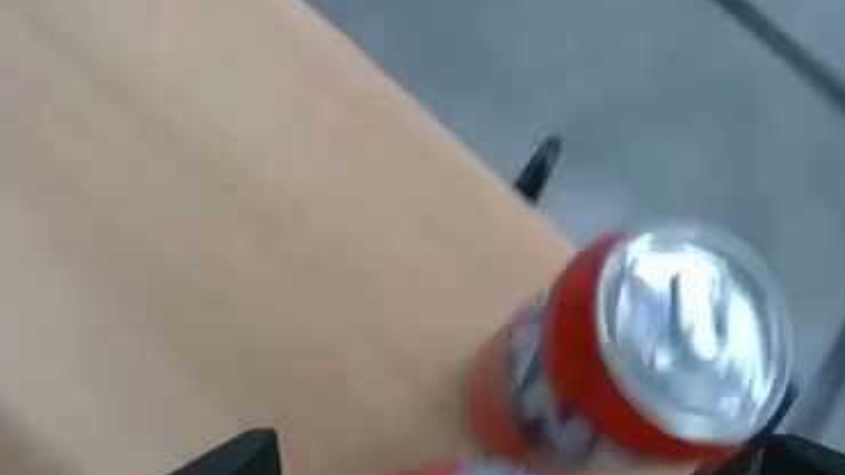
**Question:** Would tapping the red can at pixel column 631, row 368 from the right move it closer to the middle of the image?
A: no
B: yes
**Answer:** B

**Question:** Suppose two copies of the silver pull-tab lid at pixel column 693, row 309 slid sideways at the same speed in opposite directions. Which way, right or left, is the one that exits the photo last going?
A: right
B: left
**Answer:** B

